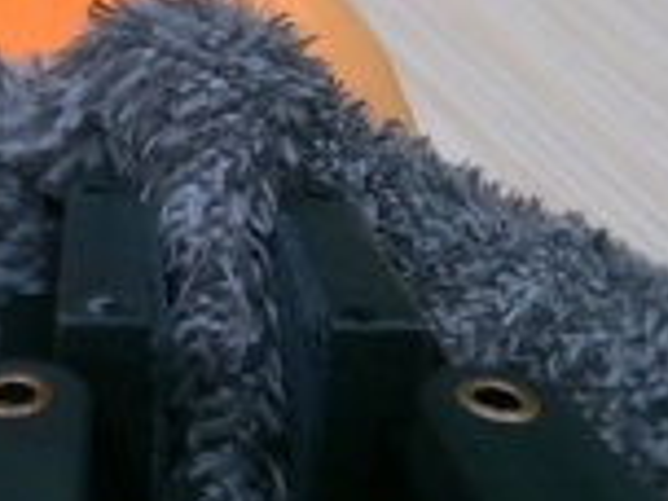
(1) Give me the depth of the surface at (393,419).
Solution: 3.0 inches.
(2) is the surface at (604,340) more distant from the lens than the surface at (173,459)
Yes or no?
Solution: Yes.
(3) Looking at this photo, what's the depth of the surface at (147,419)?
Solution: 2.9 inches.
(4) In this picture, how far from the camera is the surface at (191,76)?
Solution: 4.1 inches.
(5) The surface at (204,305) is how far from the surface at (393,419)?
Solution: 0.8 inches.
